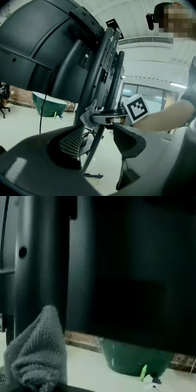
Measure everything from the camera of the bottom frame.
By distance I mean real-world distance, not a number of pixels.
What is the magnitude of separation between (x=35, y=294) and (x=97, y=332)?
11.1 centimetres

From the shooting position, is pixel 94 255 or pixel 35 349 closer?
pixel 35 349

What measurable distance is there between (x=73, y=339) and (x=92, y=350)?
1.456 feet

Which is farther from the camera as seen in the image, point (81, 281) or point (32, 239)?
point (81, 281)

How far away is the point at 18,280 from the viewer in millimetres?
101

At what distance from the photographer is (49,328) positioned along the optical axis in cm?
9.2

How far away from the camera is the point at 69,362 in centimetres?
192.0

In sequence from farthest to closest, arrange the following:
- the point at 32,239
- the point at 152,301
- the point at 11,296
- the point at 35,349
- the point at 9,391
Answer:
the point at 11,296, the point at 152,301, the point at 32,239, the point at 35,349, the point at 9,391

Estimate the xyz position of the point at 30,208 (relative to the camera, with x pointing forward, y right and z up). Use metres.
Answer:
(0.108, -0.057, 0.086)

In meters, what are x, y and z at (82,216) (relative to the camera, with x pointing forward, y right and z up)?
(0.196, -0.016, 0.118)

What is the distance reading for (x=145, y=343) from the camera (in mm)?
168

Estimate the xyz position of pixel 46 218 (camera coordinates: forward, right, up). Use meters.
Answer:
(0.109, -0.041, 0.071)

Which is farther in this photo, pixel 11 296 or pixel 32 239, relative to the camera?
pixel 11 296

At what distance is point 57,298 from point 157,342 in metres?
0.134

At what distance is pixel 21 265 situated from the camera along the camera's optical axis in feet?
0.338

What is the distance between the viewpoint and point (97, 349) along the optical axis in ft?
8.249

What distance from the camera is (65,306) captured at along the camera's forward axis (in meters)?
0.117

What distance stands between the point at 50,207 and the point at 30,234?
3.3 centimetres

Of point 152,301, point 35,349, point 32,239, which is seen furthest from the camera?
point 152,301

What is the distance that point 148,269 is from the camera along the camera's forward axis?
173 millimetres

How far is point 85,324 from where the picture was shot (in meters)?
0.187

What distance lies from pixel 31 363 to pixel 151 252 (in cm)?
18.1

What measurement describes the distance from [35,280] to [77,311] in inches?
3.89
